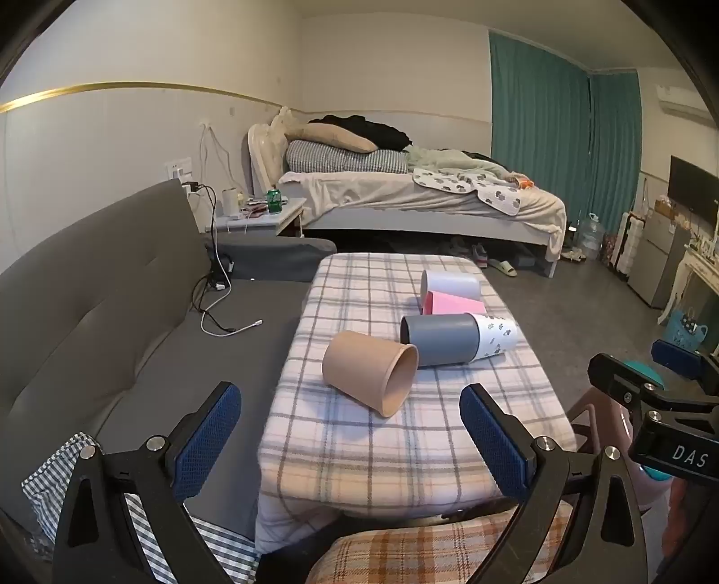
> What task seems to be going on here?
Probably stacking or nesting the cups
> Find out if the grey sofa near (x=112, y=314) is farther than 0.3 meters from the camera
(Y/N)
Y.
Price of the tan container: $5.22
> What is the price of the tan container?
$5.22
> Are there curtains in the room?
Yes, there are.
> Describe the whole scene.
A table with a plaid cloth stands beside a grey sofa, with several cup-like containers lying on their sides on it. Behind it is a bed piled with bedding and pillows, near teal curtains. Dark gripper jaws with blue pads show at the front of the view.
> Depth reading at the pink cup near (x=453, y=303)? Tell me briefly.
Estimated at 0.409 meters.
> Please determine how far apart the pink cup near (x=453, y=303) and the grey sofa near (x=112, y=314) are. Tell me briefly.
About 0.808 meters apart.
